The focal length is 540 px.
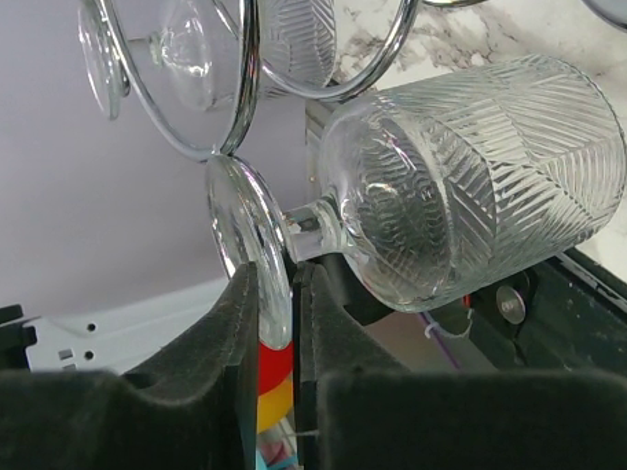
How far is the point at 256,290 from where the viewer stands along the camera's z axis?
0.403 ft

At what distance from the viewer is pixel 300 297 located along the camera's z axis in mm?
116

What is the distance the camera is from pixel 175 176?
2.139ft

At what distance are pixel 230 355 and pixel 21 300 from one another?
0.665m

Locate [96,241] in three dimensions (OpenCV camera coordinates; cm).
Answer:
(-26.4, 0.7, 65.4)

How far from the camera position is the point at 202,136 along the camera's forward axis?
639 millimetres

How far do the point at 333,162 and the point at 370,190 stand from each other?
16mm

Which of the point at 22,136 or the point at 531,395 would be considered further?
the point at 22,136

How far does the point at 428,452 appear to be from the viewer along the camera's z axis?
3.2 cm

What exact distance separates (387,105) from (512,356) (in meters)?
0.348

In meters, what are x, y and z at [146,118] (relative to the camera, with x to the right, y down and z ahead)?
(-0.187, -0.131, 0.597)

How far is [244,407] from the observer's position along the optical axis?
0.083 metres

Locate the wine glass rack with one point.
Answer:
(239, 39)

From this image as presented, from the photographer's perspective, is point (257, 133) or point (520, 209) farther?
point (257, 133)

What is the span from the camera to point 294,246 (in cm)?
15.2

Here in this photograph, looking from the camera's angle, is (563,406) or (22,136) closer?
(563,406)

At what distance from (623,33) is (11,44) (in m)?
0.508

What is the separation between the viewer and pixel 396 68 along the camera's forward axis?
19.07 inches
